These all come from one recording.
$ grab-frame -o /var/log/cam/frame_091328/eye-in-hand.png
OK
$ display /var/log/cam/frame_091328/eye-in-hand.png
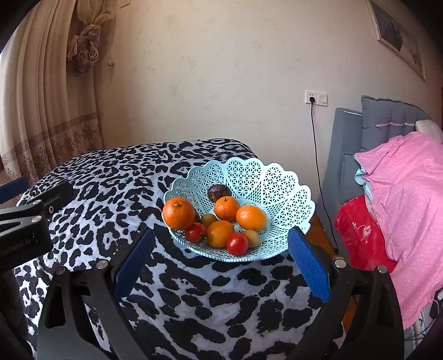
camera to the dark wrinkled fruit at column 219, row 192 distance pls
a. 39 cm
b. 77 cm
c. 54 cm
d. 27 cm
d
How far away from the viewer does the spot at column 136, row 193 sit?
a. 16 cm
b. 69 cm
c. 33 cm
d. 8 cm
c
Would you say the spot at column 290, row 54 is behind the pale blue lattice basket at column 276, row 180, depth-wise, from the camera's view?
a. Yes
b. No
a
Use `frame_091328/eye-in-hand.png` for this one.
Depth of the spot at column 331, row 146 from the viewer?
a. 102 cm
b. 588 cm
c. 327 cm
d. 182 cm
a
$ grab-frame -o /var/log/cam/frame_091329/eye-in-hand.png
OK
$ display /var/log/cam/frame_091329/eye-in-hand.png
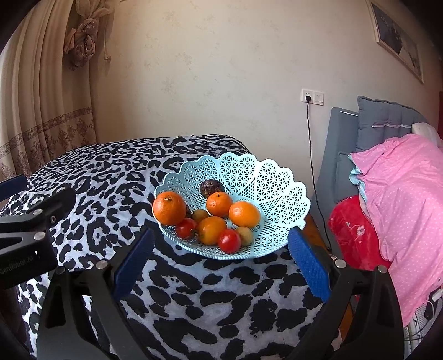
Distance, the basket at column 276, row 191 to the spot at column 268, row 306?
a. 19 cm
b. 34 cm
a
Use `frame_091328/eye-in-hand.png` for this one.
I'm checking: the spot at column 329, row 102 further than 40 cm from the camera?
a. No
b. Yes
b
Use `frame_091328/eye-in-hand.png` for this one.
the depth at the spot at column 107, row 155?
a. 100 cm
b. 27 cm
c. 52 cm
c
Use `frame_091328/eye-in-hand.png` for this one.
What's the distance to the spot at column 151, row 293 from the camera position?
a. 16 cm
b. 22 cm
a
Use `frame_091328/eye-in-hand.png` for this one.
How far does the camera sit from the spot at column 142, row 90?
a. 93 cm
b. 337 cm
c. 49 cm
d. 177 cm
a
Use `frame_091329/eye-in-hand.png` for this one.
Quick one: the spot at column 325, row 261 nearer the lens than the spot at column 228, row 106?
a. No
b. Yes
b
